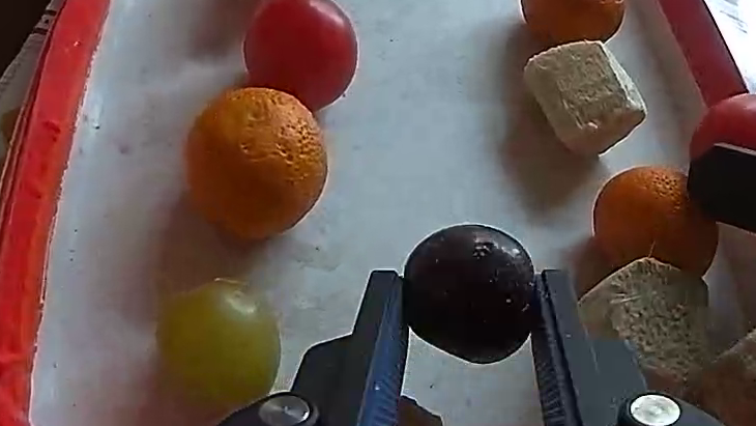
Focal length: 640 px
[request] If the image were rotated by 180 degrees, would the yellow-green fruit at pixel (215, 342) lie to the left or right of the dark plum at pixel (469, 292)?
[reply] right
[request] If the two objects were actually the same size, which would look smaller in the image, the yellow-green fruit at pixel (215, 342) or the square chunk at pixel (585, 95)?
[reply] the square chunk
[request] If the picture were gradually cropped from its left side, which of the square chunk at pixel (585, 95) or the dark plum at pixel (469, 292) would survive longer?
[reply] the square chunk
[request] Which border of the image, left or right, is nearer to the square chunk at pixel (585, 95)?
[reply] right
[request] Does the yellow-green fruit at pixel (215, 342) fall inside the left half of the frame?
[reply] yes
